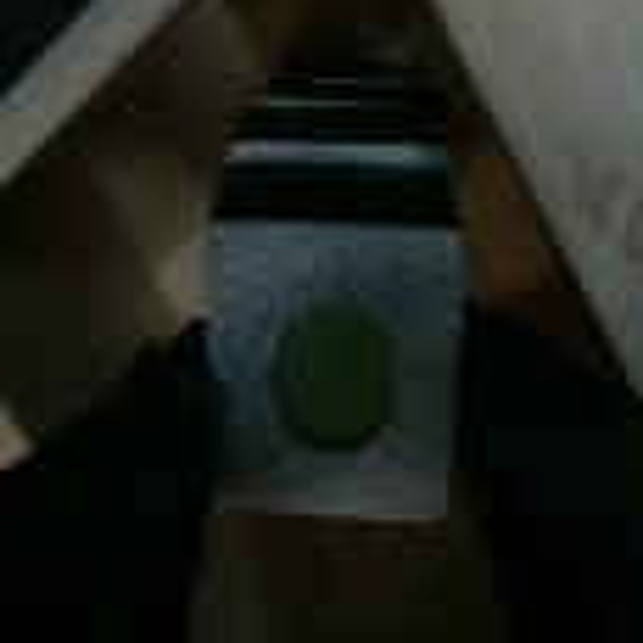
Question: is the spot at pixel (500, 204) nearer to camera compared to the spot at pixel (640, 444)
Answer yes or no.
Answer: no

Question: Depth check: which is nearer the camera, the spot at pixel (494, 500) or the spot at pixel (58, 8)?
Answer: the spot at pixel (494, 500)

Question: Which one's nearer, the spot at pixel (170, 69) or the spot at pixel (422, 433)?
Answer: the spot at pixel (422, 433)

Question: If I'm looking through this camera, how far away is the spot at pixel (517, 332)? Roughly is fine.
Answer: 13 centimetres

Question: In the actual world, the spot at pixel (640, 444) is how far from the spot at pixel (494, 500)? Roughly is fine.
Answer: 3 centimetres

